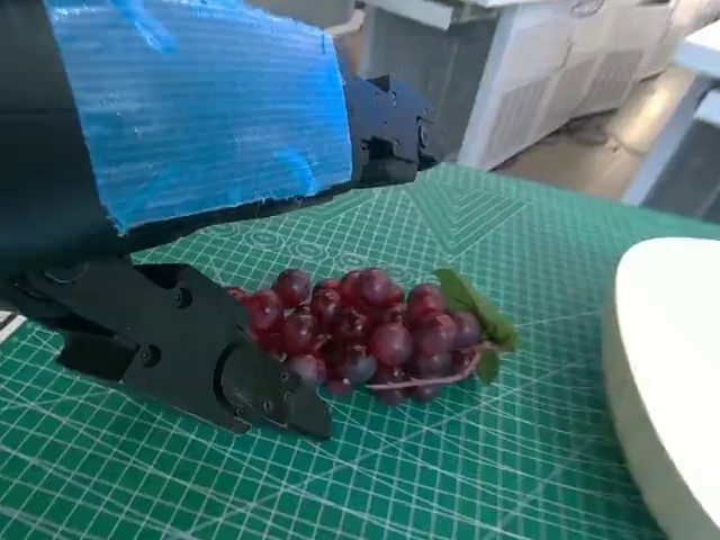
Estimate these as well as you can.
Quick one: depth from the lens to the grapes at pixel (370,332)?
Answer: 21 centimeters
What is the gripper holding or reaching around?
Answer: Its jaws are open around one end of a bunch of red grapes, but it isn't clear whether they are touching it.
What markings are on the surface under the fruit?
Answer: It has a grid of thin white lines, along with some diagonal lines and other shapes.
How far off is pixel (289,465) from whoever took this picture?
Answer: 20 centimeters
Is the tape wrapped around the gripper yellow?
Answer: No, the tape on the gripper is blue.
